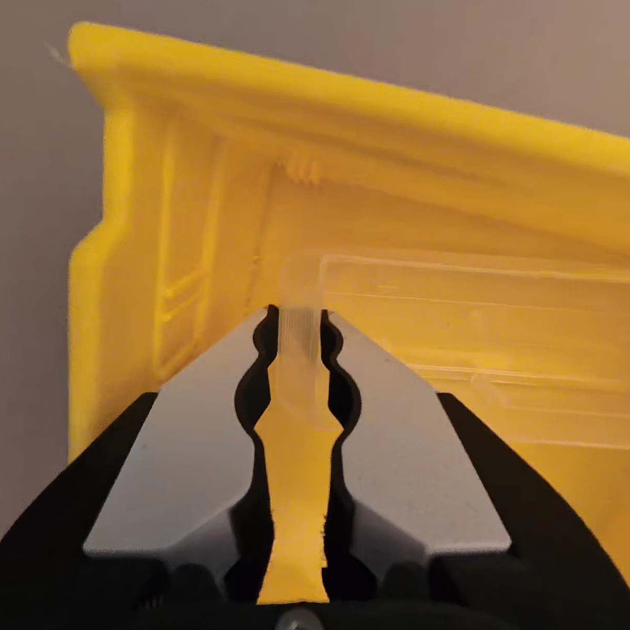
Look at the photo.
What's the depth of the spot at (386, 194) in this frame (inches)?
about 6.4 inches
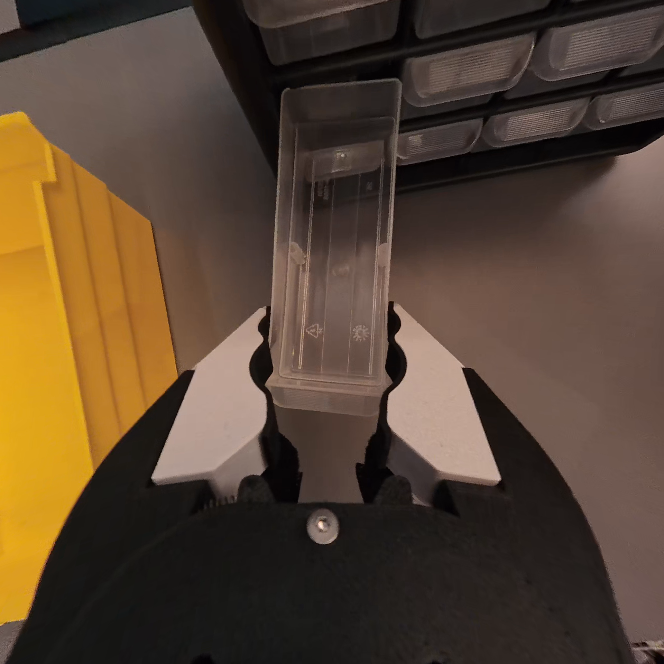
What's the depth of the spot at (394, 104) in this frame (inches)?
about 5.3 inches
